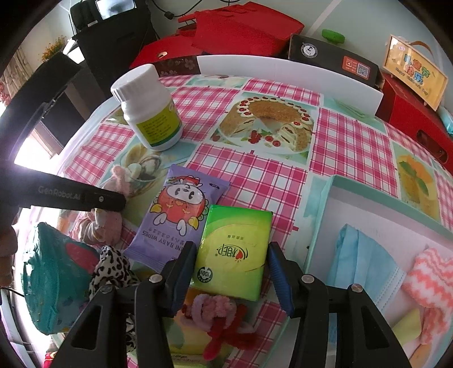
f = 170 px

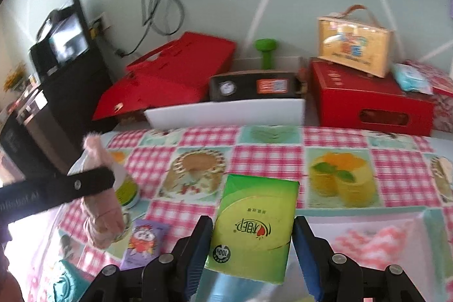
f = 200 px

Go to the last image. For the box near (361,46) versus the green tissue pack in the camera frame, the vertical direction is up.
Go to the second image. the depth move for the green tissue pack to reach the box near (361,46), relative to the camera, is farther
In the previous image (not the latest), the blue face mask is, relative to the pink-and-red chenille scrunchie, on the right.
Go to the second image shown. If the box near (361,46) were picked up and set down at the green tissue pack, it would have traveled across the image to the left.
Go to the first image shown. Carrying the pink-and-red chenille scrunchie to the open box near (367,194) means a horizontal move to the right in the frame.
